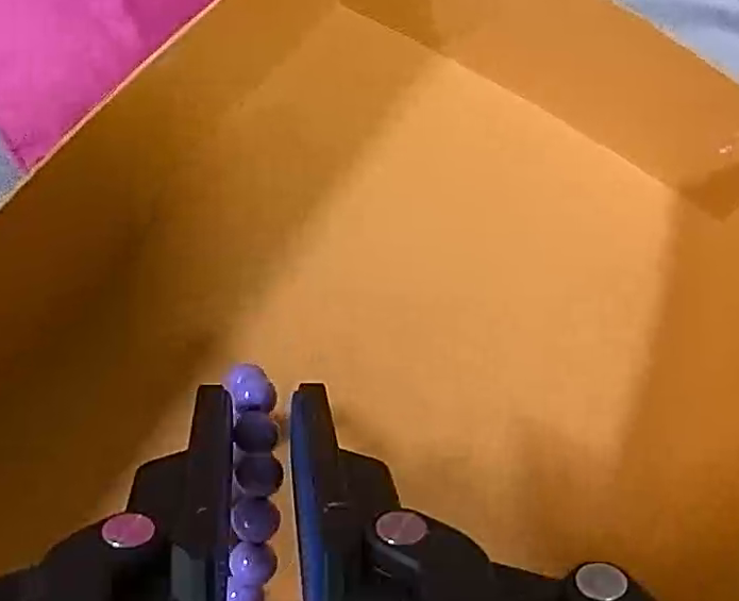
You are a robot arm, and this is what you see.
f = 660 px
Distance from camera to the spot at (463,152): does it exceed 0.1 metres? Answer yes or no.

Yes

